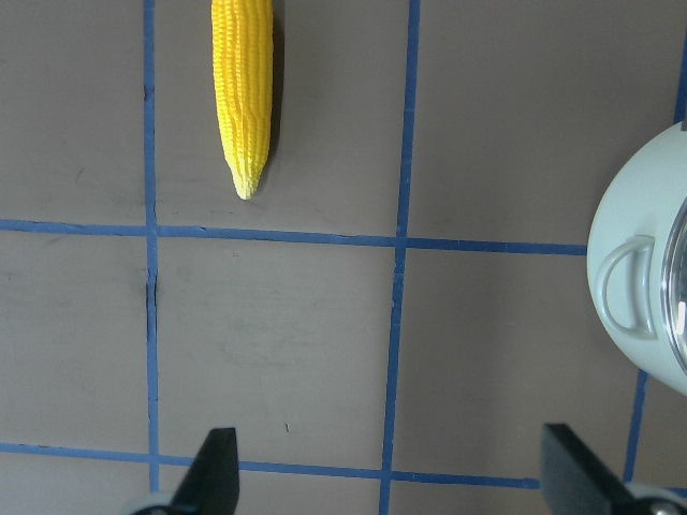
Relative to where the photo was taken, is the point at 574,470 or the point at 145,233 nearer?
the point at 574,470

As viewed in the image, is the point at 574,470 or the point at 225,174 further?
the point at 225,174

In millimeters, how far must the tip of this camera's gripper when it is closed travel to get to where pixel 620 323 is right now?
279

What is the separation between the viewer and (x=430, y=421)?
49.1cm

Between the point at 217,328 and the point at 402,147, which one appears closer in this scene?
the point at 402,147

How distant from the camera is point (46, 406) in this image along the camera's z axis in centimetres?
50.9

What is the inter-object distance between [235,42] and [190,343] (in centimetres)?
28.3

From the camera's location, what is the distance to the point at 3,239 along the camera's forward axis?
19.07 inches

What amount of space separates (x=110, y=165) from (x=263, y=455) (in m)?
0.32

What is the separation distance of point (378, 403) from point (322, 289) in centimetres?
12.8

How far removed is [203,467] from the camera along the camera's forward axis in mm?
122

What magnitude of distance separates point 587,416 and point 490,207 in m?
0.23

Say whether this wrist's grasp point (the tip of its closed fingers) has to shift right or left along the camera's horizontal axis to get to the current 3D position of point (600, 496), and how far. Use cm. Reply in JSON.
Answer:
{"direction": "right", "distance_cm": 4.4}

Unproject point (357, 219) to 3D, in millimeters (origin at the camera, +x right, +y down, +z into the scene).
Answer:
(9, -35, 466)

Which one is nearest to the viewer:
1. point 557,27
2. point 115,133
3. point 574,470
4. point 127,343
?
point 574,470

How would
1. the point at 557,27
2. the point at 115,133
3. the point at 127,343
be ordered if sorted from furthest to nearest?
the point at 127,343 > the point at 115,133 > the point at 557,27

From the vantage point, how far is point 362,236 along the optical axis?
46.7 centimetres

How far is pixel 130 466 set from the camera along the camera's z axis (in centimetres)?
51.4

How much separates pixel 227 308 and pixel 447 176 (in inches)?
9.63

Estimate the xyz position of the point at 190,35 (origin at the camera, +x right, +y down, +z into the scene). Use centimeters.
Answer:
(-14.3, -20.0, 44.9)

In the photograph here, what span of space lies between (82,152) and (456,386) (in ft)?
1.39

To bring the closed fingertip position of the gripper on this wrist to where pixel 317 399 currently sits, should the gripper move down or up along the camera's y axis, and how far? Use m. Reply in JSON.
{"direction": "down", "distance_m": 0.084}

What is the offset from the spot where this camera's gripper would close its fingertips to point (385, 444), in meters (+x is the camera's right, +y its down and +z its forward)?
(0.026, 0.130, 0.337)

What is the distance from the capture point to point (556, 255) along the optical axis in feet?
1.51

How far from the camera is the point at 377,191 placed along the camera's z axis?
0.46 meters

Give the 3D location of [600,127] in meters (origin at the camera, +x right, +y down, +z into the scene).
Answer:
(0.226, -0.116, 0.443)

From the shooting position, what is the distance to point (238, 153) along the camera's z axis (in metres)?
0.43
